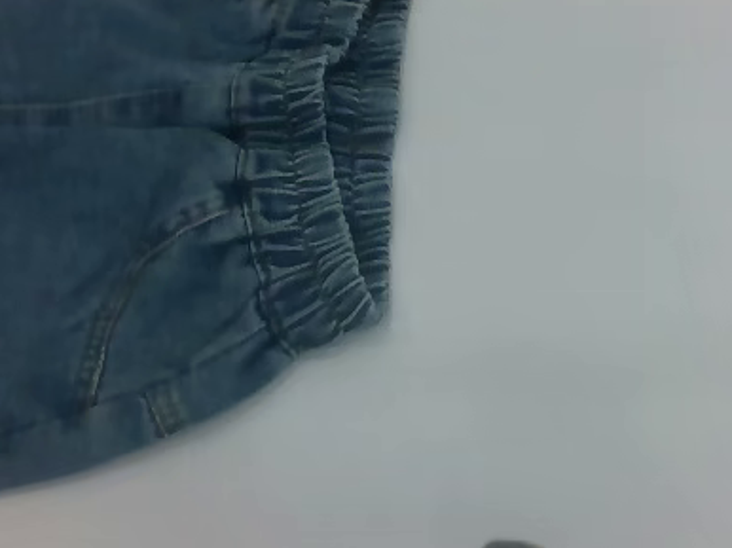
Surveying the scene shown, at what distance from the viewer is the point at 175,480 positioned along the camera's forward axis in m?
0.471

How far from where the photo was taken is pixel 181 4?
591 mm

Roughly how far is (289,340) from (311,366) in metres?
0.015

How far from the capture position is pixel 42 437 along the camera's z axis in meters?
0.474

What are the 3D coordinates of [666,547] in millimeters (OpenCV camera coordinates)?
(114, 103, 431)

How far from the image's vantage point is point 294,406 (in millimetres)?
483

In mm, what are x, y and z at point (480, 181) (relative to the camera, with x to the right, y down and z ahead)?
(53, -43, 537)

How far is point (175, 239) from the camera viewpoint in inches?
20.22

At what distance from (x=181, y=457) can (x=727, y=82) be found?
309 millimetres

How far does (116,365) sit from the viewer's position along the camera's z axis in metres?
0.486

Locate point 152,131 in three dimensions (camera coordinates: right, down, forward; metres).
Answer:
(-0.099, -0.066, 0.547)

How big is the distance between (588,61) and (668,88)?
4.2 cm

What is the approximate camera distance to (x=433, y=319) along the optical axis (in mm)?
498

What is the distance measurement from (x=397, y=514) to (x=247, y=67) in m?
0.234

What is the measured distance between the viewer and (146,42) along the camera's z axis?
0.578 meters

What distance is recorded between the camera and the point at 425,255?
0.518 metres

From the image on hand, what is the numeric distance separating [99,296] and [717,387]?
0.263 metres

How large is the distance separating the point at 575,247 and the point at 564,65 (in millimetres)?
109
